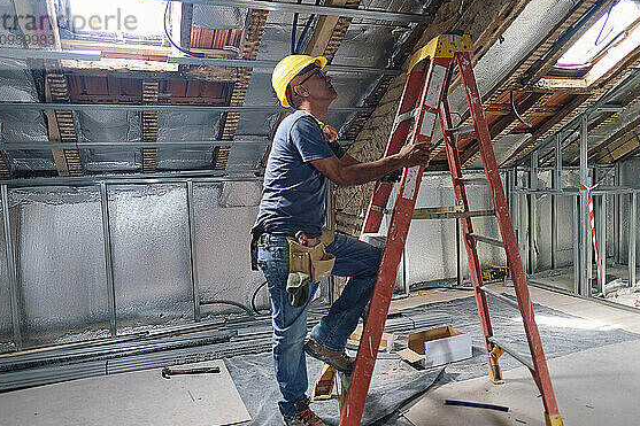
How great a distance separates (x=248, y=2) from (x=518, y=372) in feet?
8.14

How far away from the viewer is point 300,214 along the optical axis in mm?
1998

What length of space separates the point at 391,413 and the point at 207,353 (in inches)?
56.7

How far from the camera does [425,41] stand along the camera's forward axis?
2900mm

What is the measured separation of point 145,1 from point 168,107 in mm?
637

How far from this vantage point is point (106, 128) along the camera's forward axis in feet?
10.8

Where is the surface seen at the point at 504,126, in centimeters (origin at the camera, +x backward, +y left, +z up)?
(-429, -165, 77)

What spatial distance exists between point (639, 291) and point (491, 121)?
7.11ft

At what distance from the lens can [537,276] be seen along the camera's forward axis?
17.4 feet

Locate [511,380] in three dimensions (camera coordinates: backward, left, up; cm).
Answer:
(-262, -105, -92)

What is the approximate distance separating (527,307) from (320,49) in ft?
6.11

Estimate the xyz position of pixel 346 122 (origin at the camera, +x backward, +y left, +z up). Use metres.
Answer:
(-3.78, -0.21, 0.72)

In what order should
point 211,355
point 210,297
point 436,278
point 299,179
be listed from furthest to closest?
point 436,278 → point 210,297 → point 211,355 → point 299,179

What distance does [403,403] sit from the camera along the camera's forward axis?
240 centimetres

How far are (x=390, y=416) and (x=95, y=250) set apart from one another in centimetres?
260

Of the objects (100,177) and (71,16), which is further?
(100,177)

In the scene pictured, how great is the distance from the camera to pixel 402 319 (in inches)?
146

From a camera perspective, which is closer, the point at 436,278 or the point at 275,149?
the point at 275,149

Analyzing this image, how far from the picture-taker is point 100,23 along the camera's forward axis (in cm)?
269

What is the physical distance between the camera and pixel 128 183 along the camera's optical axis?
370cm

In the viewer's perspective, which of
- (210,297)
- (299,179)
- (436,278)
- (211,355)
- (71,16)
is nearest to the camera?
(299,179)

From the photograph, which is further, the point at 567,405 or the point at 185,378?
the point at 185,378

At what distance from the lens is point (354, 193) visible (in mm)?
3777
